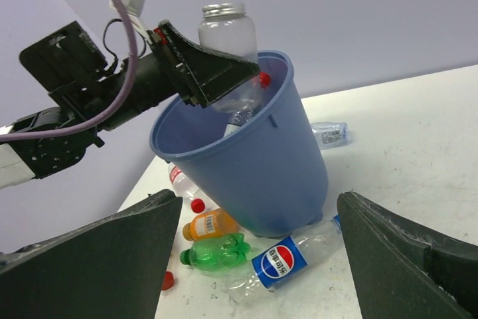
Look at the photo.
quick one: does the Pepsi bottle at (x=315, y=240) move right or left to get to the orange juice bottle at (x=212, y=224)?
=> left
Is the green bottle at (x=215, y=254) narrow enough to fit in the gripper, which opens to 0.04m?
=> no
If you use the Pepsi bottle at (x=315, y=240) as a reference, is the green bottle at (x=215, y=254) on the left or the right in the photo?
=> left
